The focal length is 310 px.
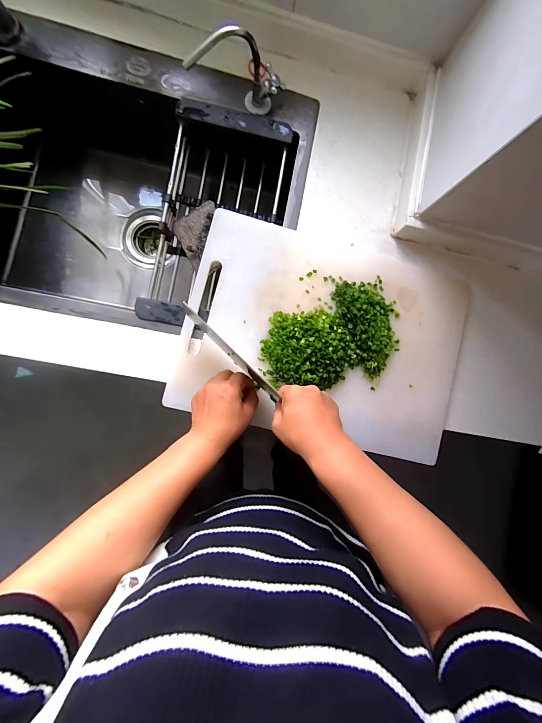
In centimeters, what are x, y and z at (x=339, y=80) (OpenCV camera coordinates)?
(11.7, -47.9, 48.7)

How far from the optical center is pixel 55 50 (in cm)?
45.8

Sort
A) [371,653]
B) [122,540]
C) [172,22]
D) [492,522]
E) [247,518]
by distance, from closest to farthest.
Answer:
[371,653]
[122,540]
[247,518]
[172,22]
[492,522]

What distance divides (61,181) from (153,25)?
36.8 cm

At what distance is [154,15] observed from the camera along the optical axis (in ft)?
1.574

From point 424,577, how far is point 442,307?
388 millimetres

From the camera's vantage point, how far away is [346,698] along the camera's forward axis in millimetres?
182

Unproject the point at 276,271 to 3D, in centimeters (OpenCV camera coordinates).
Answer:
(1.1, -14.4, 48.0)

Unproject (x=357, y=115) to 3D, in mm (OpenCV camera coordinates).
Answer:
(153, -430, 502)

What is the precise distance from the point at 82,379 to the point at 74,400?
10.0cm

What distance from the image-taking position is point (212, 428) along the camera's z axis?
398mm

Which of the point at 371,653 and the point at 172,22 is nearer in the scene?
the point at 371,653

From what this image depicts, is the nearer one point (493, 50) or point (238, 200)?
point (493, 50)

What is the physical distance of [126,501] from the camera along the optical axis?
0.337 meters

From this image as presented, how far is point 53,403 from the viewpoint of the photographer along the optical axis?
4.712 feet

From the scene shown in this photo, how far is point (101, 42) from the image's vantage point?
0.480 meters

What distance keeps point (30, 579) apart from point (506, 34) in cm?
72.4

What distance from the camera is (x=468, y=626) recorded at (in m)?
0.271

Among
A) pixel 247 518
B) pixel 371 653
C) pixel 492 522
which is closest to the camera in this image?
pixel 371 653

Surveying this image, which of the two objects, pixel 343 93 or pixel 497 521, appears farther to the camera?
pixel 497 521

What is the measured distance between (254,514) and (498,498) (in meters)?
1.123

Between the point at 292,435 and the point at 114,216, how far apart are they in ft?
2.050

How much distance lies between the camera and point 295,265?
48.1 centimetres
